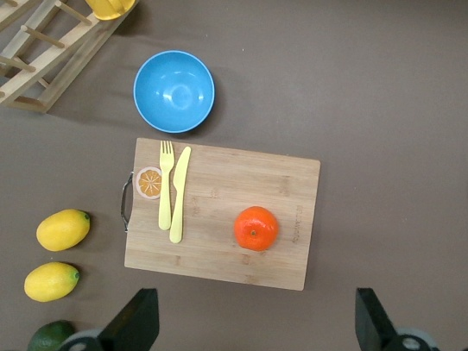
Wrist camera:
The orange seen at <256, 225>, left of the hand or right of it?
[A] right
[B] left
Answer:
B
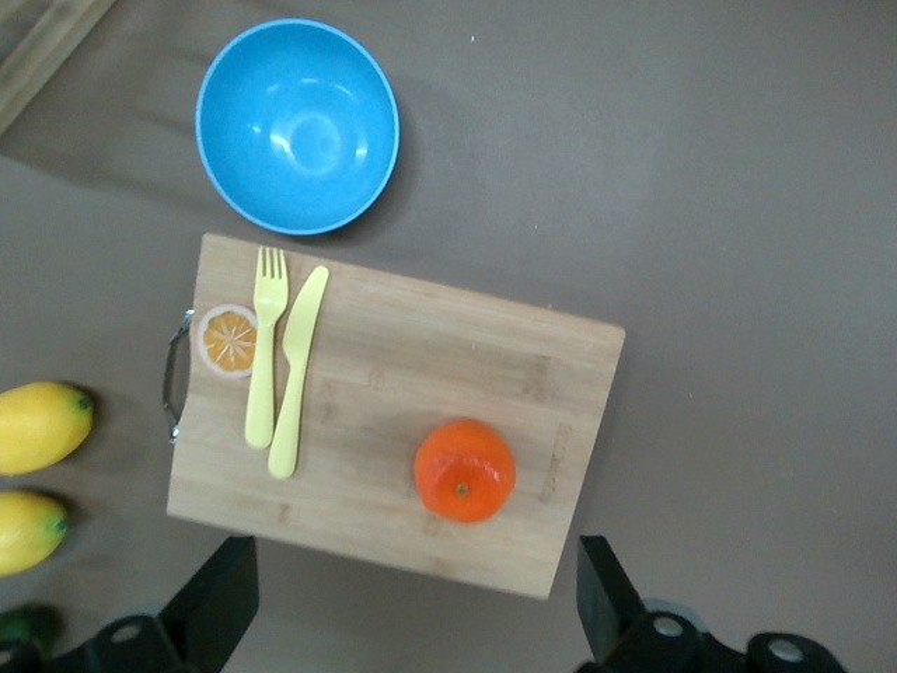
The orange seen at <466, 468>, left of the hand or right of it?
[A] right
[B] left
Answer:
A
